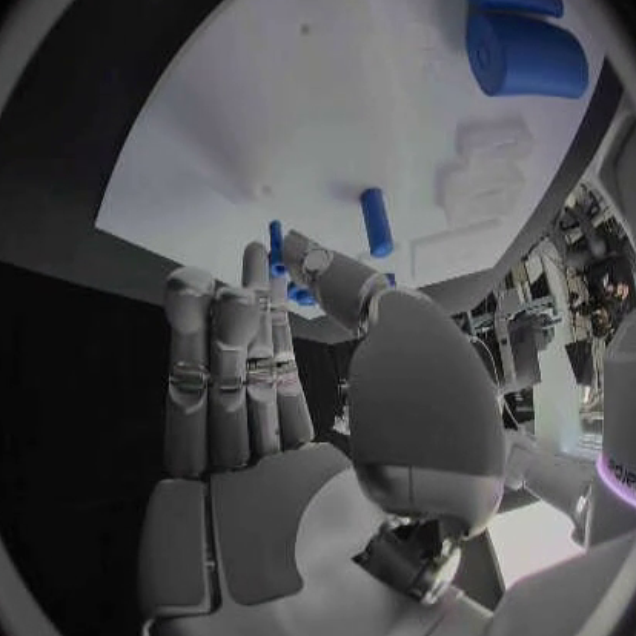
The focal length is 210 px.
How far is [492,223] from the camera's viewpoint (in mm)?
177

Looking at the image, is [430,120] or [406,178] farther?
[406,178]

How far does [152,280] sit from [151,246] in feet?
0.235

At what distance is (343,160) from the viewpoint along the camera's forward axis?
123 millimetres

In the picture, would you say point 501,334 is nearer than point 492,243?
No

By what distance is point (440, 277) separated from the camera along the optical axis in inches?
12.36

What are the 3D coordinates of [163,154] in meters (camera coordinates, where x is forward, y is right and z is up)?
(0.089, -0.092, 0.080)

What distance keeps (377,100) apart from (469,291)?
0.464 m

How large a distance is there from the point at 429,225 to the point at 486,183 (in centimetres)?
6.7

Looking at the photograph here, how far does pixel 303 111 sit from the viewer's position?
3.58 inches

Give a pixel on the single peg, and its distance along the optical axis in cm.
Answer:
(375,218), 13.4 cm

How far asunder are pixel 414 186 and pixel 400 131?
5.0cm

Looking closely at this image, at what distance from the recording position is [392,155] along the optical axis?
120mm

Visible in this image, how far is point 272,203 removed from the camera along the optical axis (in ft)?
0.490

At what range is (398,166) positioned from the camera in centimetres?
12.8

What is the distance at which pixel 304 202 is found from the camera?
0.153m

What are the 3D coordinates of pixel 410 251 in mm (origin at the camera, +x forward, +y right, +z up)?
(232, 113, 65)

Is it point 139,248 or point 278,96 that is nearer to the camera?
point 278,96
